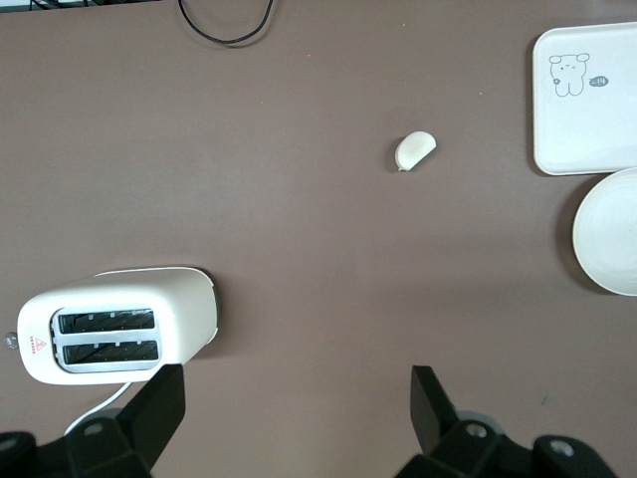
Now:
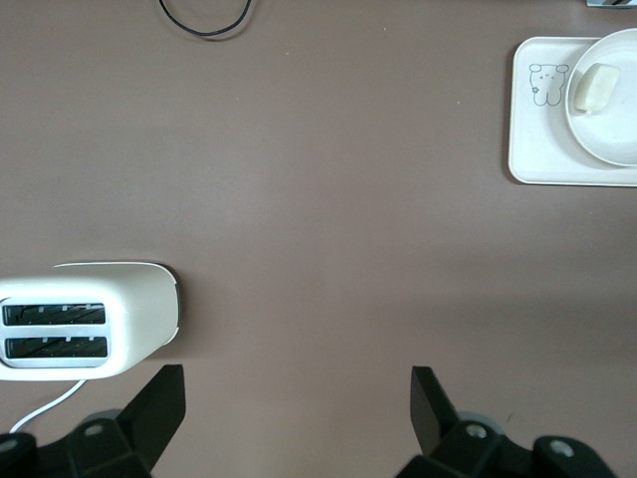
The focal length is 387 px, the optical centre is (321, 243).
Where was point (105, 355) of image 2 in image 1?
[155, 357]
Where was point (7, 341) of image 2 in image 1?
[64, 348]
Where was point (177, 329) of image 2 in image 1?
[216, 329]
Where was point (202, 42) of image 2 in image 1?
[225, 49]
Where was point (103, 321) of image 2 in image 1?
[152, 325]
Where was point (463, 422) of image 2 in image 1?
on the gripper
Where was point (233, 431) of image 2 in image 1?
[275, 425]
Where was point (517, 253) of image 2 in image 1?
[545, 240]
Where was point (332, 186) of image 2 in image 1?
[360, 184]
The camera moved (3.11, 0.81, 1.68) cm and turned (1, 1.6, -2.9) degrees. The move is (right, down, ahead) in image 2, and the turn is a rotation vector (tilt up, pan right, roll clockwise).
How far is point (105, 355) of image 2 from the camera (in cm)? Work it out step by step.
Same point in image 1: (155, 357)
Lens distortion: small
Without the rotation = (155, 357) rotated by (-1, -1.6, 2.9) degrees = (135, 357)
Disparity in x = 135 - 105 = 30 px
Pixels from centre = 135 - 321 = -186 px
Depth = (focal length * move right - pixels from centre * move ahead) / disparity = (387 * 3.11 - (-186) * 1.68) / 30 = (1203.57 - (-312.48)) / 30 = 1516.05 / 30 = 50.5 cm
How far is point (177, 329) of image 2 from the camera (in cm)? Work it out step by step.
Same point in image 1: (216, 329)
Lens distortion: small
Without the rotation = (216, 329) rotated by (-1, -1.6, 2.9) degrees = (199, 331)
Disparity in x = 199 - 177 = 22 px
Pixels from centre = 199 - 321 = -122 px
Depth = (focal length * move right - pixels from centre * move ahead) / disparity = (387 * 3.11 - (-122) * 1.68) / 22 = (1203.57 - (-204.96)) / 22 = 1408.53 / 22 = 64.0 cm
